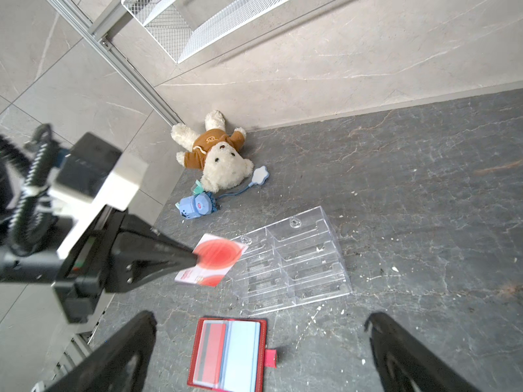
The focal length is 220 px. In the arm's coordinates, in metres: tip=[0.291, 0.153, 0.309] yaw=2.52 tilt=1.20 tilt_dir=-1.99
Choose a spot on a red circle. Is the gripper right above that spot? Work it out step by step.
Red circle: at (219, 253)
Going straight down, the gripper lands at: (363, 364)
Offset right in the picture ≈ -0.099 m
Offset up in the picture ≈ 0.088 m
Picture right, in the arm's axes = (cos(yaw), sin(yaw)) = (cos(2.52), sin(2.52)) = (-0.813, 0.582)
Picture up, in the arm's axes = (-sin(yaw), cos(yaw)) = (-0.582, -0.813)
Move = offset right · picture right + offset up · picture up = -0.099 · (-0.813, 0.582) + 0.088 · (-0.582, -0.813) = (0.029, -0.129) m
Goal = tip + move = (0.291, 0.153) + (0.029, -0.129) = (0.320, 0.024) m
Distance to move = √(0.029² + (-0.129)²) = 0.132 m
Lined up (within 0.02 m)? 0.132 ≥ 0.02, so no
